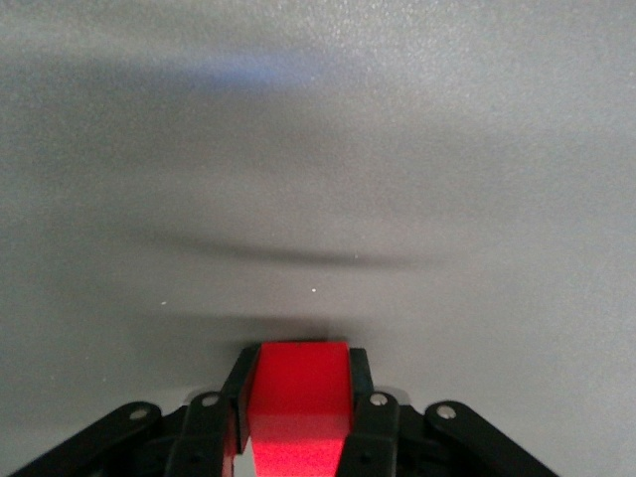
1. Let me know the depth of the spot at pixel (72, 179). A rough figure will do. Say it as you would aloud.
twelve centimetres
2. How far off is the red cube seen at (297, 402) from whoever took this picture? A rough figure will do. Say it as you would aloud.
thirteen centimetres
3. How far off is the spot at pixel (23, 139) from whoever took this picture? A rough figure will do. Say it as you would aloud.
eleven centimetres
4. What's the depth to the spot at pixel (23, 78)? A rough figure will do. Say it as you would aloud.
eleven centimetres
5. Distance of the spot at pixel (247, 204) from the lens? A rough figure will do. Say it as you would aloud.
thirteen centimetres
